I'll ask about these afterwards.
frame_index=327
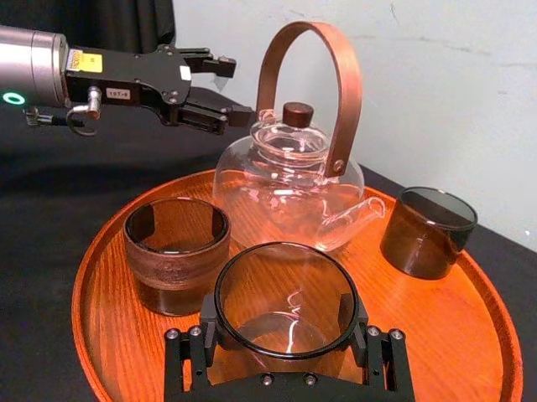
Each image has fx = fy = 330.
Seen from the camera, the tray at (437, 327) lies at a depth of 25.0 centimetres.
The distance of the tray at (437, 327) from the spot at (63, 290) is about 28.3 centimetres.
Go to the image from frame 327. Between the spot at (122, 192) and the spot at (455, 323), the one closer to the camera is the spot at (455, 323).
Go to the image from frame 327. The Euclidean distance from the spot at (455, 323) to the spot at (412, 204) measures 10.9 centimetres.
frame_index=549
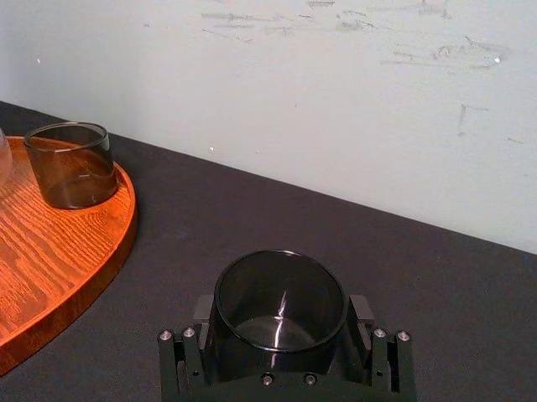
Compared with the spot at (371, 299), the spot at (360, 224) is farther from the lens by 8.1 centimetres.
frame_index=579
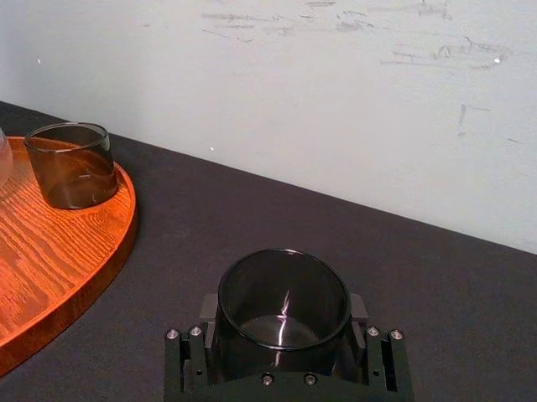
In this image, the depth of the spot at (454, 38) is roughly 26.5 centimetres.
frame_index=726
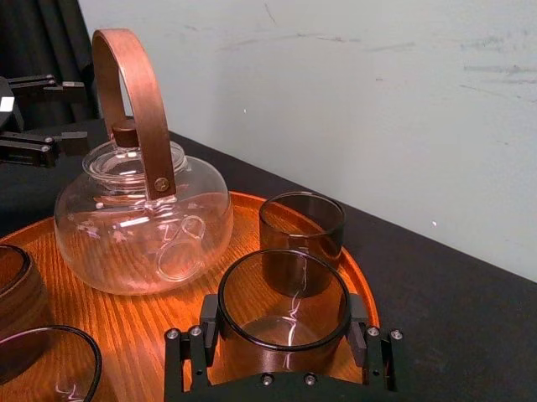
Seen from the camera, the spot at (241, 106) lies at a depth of 49.9 centimetres.
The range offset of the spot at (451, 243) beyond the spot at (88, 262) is 9.5 centimetres.
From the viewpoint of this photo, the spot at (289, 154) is 45.9 centimetres away.
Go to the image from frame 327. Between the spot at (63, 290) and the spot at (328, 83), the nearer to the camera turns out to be the spot at (63, 290).
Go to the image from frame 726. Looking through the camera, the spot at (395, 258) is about 31.0 centimetres away.
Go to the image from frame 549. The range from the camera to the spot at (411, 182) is 33.2 centimetres.
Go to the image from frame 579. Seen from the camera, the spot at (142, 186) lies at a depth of 35.5 centimetres.
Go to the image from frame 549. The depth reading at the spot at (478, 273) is 27.7 centimetres.
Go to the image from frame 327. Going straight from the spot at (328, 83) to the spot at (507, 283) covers 37.5 centimetres.
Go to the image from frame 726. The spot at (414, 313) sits 25.0 centimetres from the camera.
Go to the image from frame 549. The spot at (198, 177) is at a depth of 37.8 centimetres.
